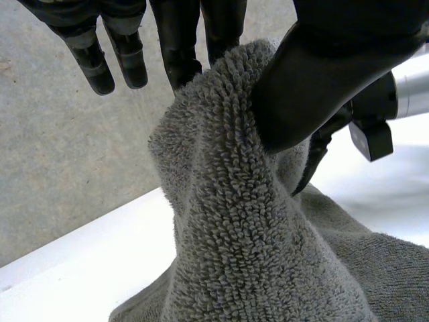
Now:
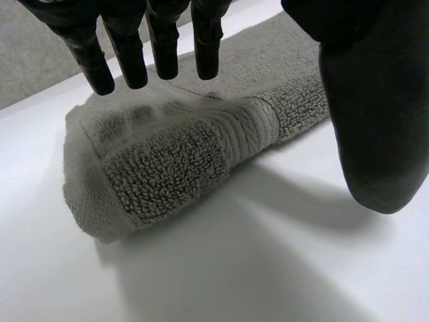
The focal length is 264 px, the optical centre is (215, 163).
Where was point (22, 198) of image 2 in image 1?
out of view
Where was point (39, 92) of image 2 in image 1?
[65, 234]
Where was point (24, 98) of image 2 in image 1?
[52, 241]
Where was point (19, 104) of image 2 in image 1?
[48, 247]
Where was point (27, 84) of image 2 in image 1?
[57, 229]
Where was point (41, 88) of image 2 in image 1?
[67, 231]
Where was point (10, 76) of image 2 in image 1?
[45, 224]
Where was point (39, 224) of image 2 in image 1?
out of view
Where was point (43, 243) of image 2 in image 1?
out of view
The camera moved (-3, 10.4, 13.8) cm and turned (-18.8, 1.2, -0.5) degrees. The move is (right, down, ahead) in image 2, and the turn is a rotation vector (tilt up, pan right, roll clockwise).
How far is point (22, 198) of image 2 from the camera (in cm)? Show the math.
Same point in image 1: out of view, so can't triangulate
Depth by eye ≈ 25.7 cm
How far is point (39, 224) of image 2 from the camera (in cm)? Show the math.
Same point in image 1: out of view, so can't triangulate
Depth by eye ≈ 23.0 cm
